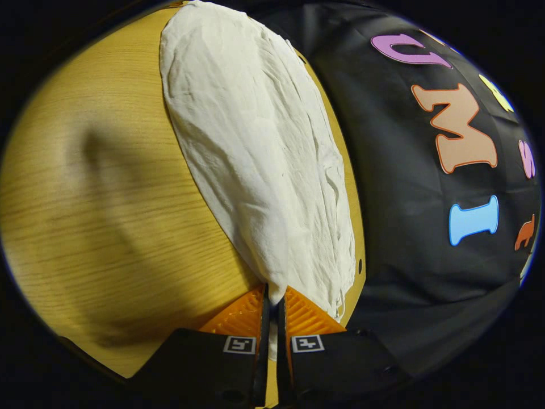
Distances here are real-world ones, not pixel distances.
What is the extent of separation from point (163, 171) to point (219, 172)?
0.039 metres

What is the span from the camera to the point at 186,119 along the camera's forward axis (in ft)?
0.339

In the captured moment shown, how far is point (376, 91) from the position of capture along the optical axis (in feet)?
1.534

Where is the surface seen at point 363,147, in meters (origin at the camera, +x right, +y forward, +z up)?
(0.345, 0.604, 0.246)

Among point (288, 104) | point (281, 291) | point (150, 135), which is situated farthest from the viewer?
point (288, 104)

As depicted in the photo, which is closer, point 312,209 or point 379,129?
point 312,209

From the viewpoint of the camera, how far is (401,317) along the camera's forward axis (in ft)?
1.706

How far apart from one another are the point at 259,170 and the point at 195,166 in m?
0.054

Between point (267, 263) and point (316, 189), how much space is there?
0.129m

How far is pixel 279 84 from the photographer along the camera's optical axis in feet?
0.684

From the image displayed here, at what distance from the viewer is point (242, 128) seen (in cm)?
14.0

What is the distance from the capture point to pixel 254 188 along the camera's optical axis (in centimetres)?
13.1

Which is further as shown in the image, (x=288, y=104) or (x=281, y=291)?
(x=288, y=104)

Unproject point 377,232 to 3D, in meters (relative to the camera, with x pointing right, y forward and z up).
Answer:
(0.420, 0.632, -0.122)

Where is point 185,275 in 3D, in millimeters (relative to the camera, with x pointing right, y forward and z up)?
(-54, 97, -50)

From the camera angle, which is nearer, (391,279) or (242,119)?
(242,119)

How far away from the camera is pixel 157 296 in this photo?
0.079 m

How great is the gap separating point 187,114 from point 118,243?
103 mm

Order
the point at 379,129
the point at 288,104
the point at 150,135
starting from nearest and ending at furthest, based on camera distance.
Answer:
the point at 150,135 → the point at 288,104 → the point at 379,129

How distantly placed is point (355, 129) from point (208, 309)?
0.746 m

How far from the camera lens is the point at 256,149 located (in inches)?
5.96

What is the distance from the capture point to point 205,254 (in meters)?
0.111

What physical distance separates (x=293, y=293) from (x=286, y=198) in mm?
105
